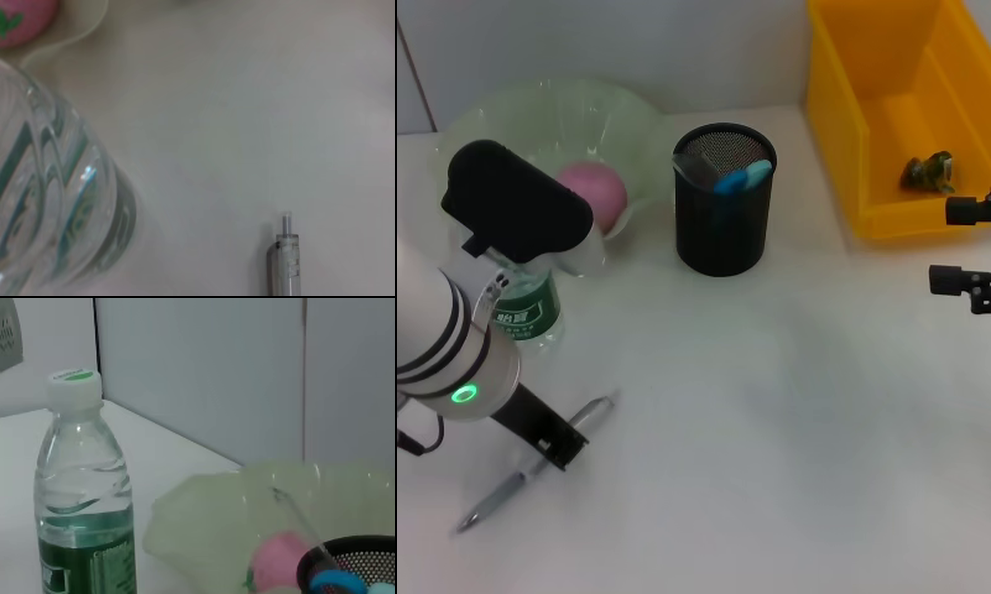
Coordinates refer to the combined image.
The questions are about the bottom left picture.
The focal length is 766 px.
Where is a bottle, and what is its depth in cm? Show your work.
Pixel: (88, 526)
Opposite edges: (36, 521), (134, 513)
Size in pixels = sqrt((134 - 36)**2 + (521 - 513)**2) = 98 px
True size ~ 5.8 cm
Depth = focal length * true size / size in pixels = 766 * 5.8 / 98 = 45.3 cm
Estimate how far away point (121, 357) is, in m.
0.96
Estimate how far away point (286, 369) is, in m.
0.67
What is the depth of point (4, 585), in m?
0.57
